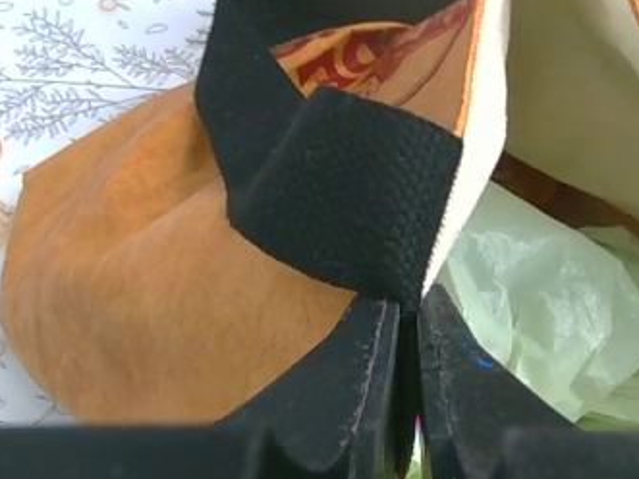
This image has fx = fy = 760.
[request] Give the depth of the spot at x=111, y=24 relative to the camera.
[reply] Around 43.4 centimeters
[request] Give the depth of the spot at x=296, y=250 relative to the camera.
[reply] Around 13.6 centimeters
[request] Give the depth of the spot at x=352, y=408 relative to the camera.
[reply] Around 8.5 centimeters
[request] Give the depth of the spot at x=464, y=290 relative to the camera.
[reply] Around 19.1 centimeters
